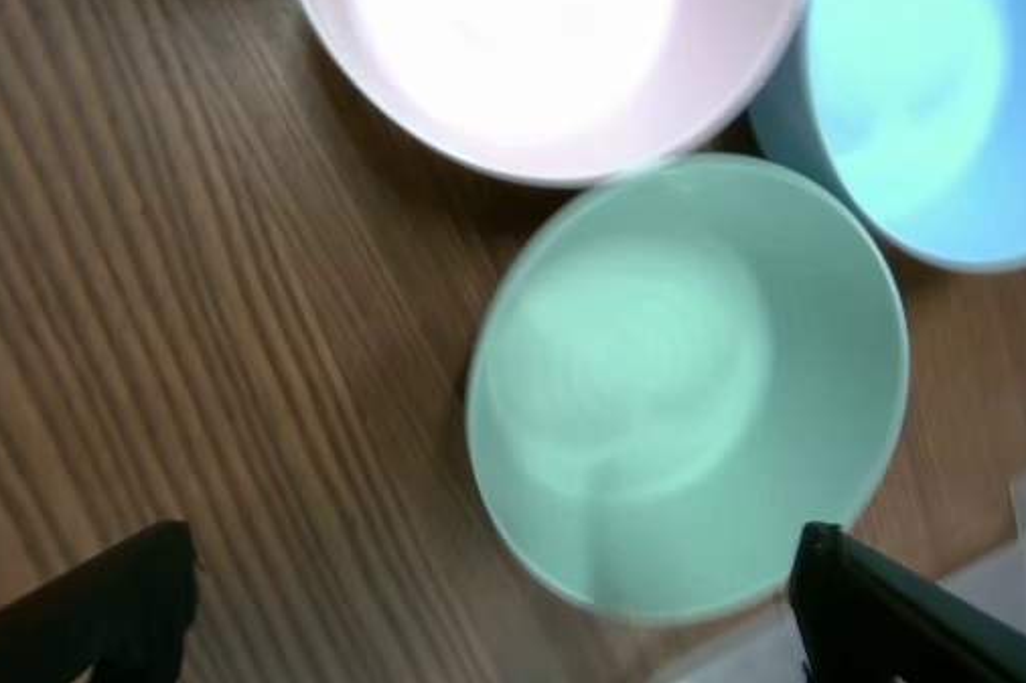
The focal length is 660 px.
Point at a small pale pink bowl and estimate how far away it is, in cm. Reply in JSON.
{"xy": [562, 67], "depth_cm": 18.7}
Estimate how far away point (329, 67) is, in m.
0.176
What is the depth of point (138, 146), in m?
0.169
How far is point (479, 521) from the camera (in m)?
0.208
